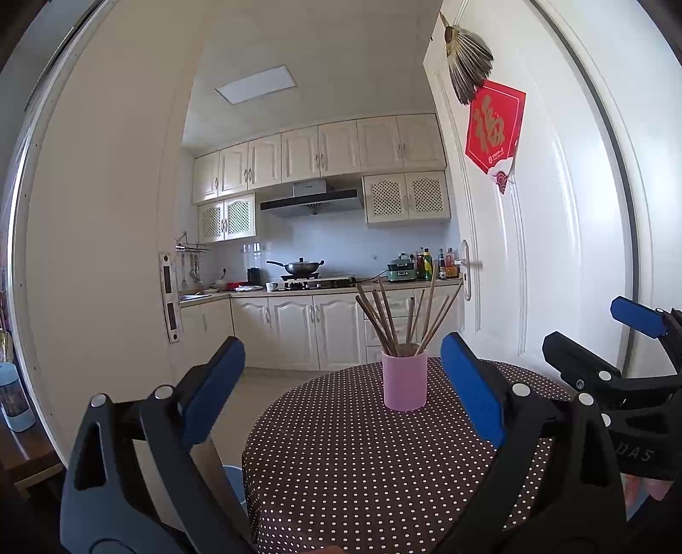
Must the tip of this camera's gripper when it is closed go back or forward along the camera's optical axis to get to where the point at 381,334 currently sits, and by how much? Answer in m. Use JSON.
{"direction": "forward", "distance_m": 0.258}

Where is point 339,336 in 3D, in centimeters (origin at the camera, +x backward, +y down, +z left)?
(-200.0, 56.3, 2.6)

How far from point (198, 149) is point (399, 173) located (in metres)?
2.029

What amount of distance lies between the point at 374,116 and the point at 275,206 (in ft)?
3.897

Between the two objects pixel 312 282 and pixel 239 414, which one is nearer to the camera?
pixel 239 414

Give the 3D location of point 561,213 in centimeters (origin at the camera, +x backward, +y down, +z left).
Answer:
(-42.1, -10.8, -47.3)

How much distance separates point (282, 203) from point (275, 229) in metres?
0.472

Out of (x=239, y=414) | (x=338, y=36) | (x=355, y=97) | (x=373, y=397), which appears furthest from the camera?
(x=355, y=97)

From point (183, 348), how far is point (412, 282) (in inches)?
71.17

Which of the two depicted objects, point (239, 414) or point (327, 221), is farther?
point (327, 221)

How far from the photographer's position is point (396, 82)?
1.595m

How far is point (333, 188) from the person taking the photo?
7.749ft

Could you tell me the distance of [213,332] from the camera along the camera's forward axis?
1.842 m

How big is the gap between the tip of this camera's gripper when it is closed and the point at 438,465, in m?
0.260

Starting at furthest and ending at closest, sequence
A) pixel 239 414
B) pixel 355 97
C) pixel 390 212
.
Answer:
pixel 390 212, pixel 355 97, pixel 239 414

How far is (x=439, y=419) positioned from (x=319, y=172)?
2122mm

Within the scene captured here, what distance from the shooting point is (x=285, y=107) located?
1847 millimetres

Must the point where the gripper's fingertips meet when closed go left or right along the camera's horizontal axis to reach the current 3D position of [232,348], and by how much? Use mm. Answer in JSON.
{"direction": "left", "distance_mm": 46}

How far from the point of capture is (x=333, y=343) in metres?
2.008

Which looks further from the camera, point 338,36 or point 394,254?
point 394,254

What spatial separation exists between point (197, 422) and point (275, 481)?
0.261 meters

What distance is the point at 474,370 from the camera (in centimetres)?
8.1

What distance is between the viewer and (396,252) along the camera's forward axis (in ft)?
7.861

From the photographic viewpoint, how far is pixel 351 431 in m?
0.342

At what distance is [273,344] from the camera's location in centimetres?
208.8

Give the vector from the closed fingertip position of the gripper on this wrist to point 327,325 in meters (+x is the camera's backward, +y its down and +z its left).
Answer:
(-1.883, 0.446, 0.125)

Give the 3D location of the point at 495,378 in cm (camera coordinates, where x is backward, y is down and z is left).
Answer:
(-7.5, 4.0, -5.3)
